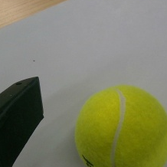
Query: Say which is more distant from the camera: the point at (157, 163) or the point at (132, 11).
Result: the point at (132, 11)
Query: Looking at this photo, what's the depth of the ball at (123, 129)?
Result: around 9 centimeters
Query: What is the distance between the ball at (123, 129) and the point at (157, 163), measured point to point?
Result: around 3 centimeters
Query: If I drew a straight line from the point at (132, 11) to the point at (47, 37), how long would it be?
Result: around 12 centimeters
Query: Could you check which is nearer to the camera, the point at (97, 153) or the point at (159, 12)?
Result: the point at (97, 153)
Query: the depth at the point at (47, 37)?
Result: around 19 centimeters
